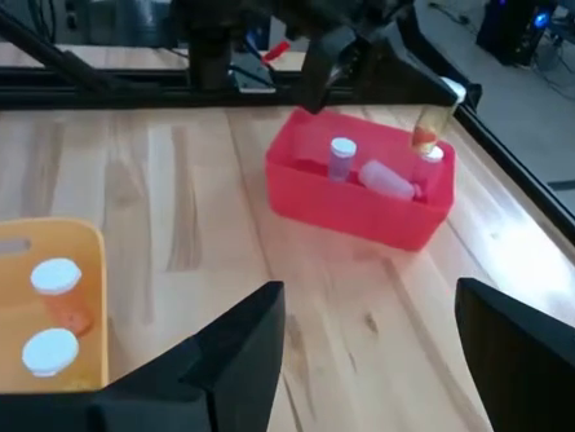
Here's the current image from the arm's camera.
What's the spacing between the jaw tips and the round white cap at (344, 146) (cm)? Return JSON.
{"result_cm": 34.4}
